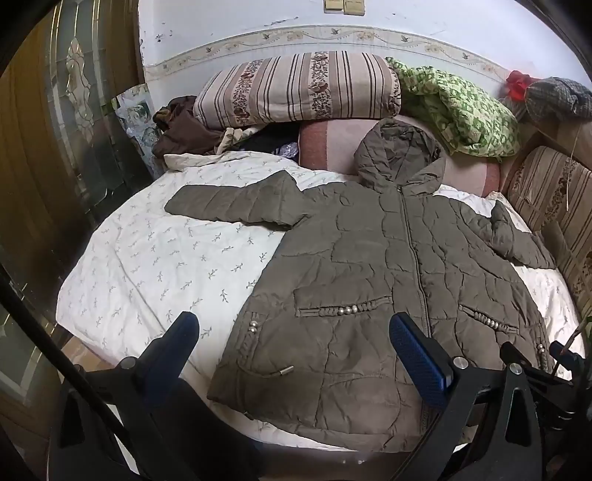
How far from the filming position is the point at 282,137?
31.65 inches

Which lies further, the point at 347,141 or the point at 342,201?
the point at 347,141

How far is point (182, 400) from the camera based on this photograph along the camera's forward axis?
0.703ft

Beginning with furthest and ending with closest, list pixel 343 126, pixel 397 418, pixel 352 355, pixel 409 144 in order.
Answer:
pixel 343 126, pixel 409 144, pixel 352 355, pixel 397 418

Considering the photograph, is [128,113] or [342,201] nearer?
[342,201]

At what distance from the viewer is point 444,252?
382 millimetres

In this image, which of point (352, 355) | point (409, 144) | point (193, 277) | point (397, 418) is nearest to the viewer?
point (397, 418)

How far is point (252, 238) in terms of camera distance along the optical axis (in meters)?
0.467

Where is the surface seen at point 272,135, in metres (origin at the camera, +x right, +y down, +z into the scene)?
(-0.088, -0.432, 0.799)

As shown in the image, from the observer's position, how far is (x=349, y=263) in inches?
14.43

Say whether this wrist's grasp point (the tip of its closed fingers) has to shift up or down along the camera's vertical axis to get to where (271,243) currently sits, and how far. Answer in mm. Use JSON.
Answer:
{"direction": "up", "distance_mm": 43}

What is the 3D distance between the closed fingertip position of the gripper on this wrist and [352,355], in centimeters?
16.5

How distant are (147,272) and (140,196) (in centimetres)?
37.8

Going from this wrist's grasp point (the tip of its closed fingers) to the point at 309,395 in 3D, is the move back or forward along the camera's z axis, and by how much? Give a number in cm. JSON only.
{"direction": "forward", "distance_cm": 8.3}

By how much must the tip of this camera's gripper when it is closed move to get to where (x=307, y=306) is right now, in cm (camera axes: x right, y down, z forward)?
(1.8, 4.6, 18.0)

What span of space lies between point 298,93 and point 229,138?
11.45 inches

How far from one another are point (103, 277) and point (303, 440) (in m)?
0.495

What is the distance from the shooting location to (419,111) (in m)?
0.671

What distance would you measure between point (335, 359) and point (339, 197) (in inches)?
15.71

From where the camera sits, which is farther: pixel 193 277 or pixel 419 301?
pixel 193 277

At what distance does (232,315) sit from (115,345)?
0.228 m

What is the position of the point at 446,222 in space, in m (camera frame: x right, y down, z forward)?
(0.372, -0.061, 0.466)

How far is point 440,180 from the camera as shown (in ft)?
1.846

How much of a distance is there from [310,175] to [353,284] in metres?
0.460

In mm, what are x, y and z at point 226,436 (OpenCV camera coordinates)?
(-84, 231, 198)

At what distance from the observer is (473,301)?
278 mm

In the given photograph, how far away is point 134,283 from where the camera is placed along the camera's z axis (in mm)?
372
